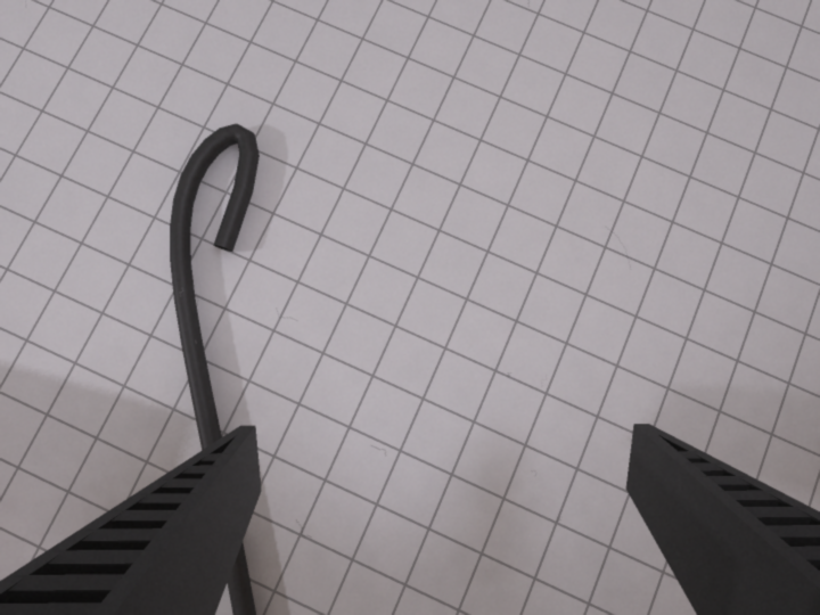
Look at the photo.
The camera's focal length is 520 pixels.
the point at (491, 490) less than 30 mm from the end effector fingertips
Yes or no? Answer: No.
Where is the point at (255, 565) left-right relative to the gripper fingers, and how far? Answer: Left 58 mm.
What is the depth value of the point at (158, 178)? Answer: 189 mm.
Does the TCP fall short of the point at (255, 565) after 60 mm along its heading? Yes or no? Answer: No.
